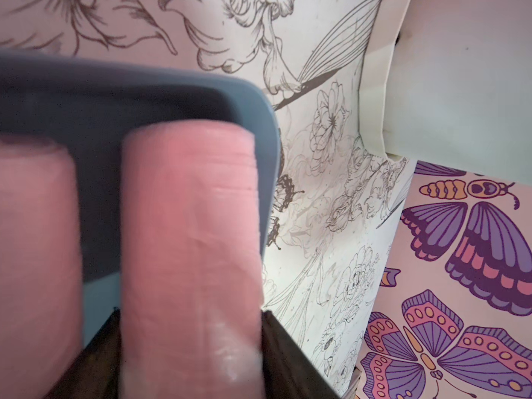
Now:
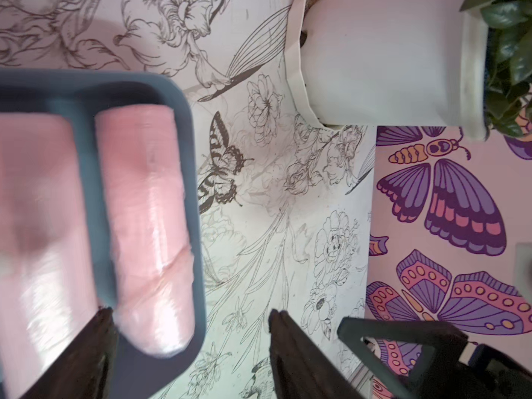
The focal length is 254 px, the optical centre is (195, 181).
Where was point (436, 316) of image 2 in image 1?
[436, 360]
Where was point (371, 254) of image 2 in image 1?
[380, 285]
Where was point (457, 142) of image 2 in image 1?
[507, 187]
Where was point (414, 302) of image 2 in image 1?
[414, 341]
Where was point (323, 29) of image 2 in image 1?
[422, 34]
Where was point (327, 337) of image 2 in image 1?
[326, 374]
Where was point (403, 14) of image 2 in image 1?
out of view
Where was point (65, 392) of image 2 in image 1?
on the gripper
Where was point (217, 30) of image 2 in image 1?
[301, 10]
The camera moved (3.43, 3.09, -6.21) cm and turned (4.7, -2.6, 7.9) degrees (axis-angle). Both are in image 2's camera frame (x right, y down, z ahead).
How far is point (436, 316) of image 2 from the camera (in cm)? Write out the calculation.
In image 1: (436, 360)
Lens distortion: small, but non-square pixels can throw off triangulation
Estimated depth ~ 43.1 cm
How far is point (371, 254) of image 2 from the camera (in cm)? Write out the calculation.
In image 1: (380, 285)
Lens distortion: small, but non-square pixels can throw off triangulation
Estimated depth ~ 49.4 cm
